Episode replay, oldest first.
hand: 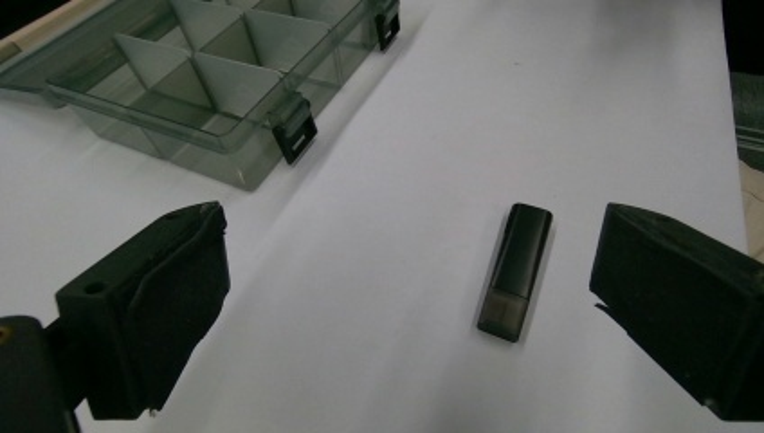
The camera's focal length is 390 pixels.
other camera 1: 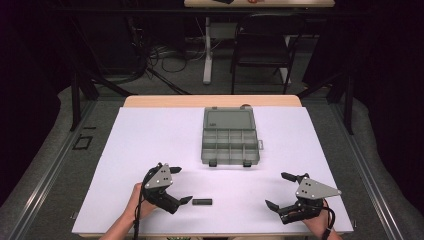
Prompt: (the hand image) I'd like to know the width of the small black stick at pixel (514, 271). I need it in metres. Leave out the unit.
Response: 0.017

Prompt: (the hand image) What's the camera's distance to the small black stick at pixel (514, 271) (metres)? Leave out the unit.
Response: 0.161

